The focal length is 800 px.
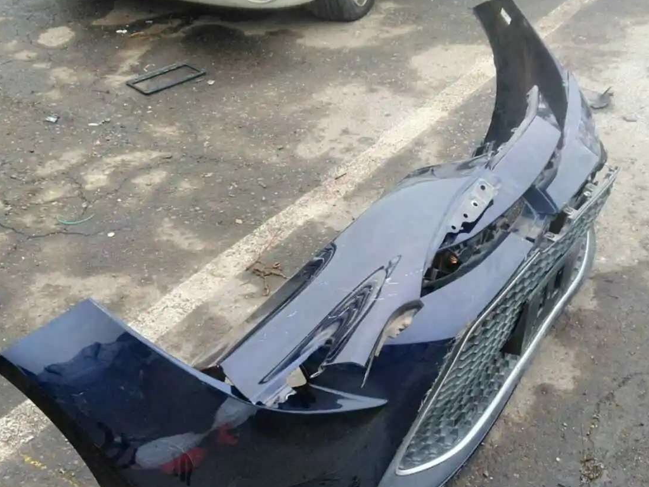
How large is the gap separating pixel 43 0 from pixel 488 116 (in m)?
3.21

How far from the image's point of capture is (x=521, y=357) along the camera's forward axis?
8.11 feet

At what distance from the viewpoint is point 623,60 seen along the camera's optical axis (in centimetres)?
493

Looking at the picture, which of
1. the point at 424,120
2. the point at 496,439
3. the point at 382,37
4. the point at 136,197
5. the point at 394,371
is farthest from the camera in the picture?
the point at 382,37

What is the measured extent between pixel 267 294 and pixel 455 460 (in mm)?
1065

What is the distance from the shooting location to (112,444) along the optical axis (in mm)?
1699

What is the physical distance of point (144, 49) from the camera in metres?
4.95

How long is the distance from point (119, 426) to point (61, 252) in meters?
1.74

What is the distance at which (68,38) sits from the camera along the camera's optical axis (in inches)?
199

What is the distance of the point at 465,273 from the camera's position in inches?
79.8

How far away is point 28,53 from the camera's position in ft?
15.9

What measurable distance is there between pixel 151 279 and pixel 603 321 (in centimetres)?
171

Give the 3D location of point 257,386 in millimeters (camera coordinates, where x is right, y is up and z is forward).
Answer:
(-149, -314, 1748)

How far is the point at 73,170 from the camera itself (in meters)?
3.80

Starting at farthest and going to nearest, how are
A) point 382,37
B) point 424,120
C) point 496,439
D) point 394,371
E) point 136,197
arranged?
point 382,37, point 424,120, point 136,197, point 496,439, point 394,371

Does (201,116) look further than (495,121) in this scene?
Yes

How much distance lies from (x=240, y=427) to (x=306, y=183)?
6.83ft

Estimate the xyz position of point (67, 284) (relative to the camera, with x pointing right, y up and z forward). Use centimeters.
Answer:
(-99, -16, 307)

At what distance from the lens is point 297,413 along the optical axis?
5.82 feet

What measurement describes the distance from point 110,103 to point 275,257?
1.70 m

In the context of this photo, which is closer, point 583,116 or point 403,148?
point 583,116

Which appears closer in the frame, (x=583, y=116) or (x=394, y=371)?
(x=394, y=371)

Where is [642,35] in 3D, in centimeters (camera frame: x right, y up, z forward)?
(201, 131, 527)
